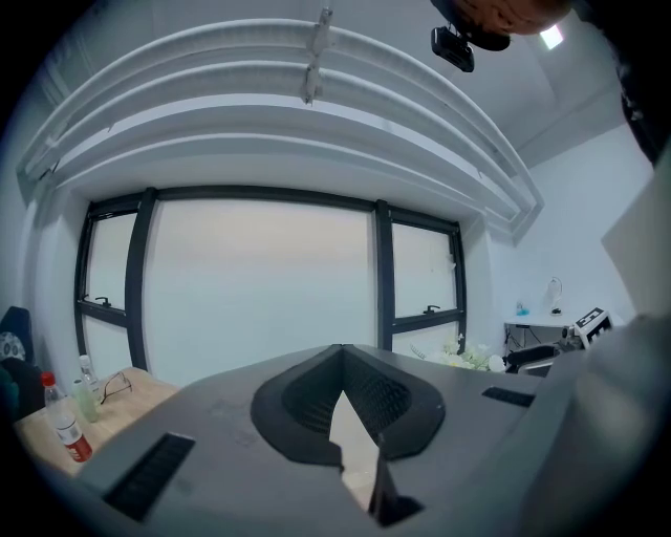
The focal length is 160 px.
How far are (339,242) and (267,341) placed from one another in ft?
2.425

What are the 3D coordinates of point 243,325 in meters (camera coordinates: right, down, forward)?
(-0.527, 0.318, 0.787)

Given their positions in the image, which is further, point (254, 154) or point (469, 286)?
point (469, 286)

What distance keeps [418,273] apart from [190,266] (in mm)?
1535

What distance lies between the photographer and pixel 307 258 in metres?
0.943

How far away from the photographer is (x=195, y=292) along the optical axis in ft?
2.373

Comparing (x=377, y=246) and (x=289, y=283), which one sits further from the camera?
(x=377, y=246)

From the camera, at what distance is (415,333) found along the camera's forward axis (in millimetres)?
1052

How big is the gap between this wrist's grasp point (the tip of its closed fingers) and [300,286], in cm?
83.3

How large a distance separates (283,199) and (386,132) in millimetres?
727

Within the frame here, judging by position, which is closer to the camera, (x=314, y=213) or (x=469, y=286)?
(x=314, y=213)

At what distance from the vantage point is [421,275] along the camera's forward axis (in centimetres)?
114.5

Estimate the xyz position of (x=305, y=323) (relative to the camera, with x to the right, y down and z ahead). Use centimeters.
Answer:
(-18.8, 32.0, 89.1)

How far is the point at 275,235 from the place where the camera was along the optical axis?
90.2 cm

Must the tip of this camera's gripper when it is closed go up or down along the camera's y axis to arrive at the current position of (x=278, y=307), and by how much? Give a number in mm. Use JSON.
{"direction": "down", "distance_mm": 168}

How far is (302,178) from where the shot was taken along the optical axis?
82.3 centimetres

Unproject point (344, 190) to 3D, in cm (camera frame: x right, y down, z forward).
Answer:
(4.2, -50.3, 95.0)

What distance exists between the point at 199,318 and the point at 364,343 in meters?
1.018

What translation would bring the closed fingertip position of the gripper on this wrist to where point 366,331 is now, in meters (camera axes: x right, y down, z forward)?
(0.181, 0.362, 0.886)

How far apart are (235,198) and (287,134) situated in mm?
497

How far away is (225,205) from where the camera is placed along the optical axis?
82.8 centimetres

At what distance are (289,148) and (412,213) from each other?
3.195 feet

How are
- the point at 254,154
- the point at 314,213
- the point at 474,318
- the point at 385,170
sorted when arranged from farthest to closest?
the point at 474,318, the point at 314,213, the point at 385,170, the point at 254,154

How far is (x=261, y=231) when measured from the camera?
88.0cm

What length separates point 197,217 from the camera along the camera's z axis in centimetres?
76.5

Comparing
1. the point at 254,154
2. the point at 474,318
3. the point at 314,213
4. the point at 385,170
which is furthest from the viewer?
the point at 474,318

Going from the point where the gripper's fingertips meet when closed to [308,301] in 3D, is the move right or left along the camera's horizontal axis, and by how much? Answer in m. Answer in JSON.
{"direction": "left", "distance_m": 0.179}
